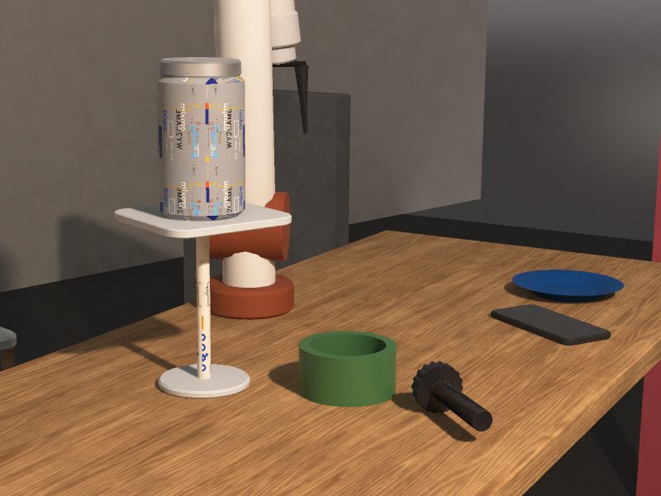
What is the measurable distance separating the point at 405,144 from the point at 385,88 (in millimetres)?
348

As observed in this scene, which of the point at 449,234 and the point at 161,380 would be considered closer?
the point at 161,380

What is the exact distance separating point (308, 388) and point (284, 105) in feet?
5.381

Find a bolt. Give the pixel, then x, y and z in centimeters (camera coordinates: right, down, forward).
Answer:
(447,395), at (10.7, 13.5, 113.0)

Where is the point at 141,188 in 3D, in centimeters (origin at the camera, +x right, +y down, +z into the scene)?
(-80.5, -25.2, 525.3)

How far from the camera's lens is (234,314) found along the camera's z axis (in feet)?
4.864

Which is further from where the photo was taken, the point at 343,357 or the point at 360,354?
the point at 360,354

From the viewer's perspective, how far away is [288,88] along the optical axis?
580.4 centimetres

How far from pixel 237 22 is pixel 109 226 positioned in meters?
3.866

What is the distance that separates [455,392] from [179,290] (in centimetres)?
381.8

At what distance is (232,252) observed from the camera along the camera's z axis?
4.892 feet

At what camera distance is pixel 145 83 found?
5.183 metres

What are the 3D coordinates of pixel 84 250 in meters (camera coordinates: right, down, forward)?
(-1.014, 0.009, 5.083)

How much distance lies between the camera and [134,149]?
519.1 centimetres

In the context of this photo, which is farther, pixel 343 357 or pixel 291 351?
pixel 291 351

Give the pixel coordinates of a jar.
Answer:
[201, 138]

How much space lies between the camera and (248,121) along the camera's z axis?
4.691ft

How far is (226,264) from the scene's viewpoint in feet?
4.937

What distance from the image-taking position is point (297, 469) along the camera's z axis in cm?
103.1
